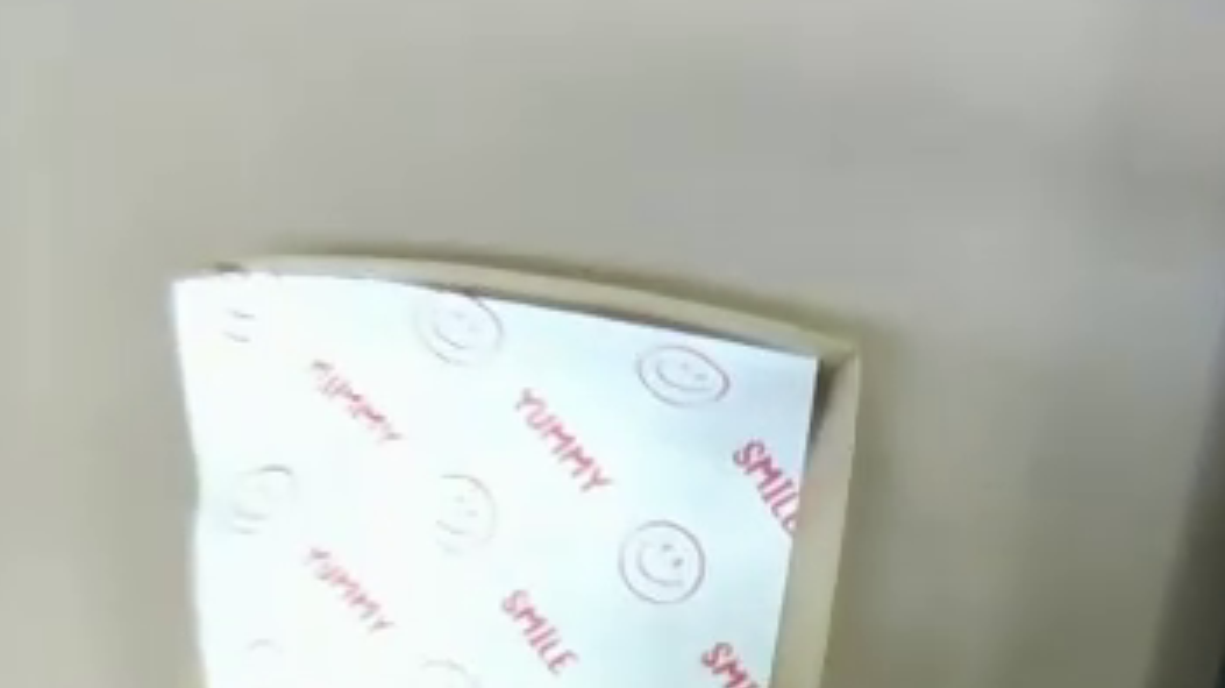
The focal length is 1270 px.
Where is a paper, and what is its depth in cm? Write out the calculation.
Pixel: (493, 525)
Endpoints: (197, 544), (775, 623)
Apparent size = √((775 − 197)² + (623 − 544)²) = 583 px
True size ≈ 12.2 cm
Depth = focal length × true size ÷ apparent size = 1270 × 12.2 ÷ 583 = 26.6 cm
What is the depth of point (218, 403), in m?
0.23
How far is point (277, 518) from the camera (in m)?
0.25
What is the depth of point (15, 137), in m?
0.26
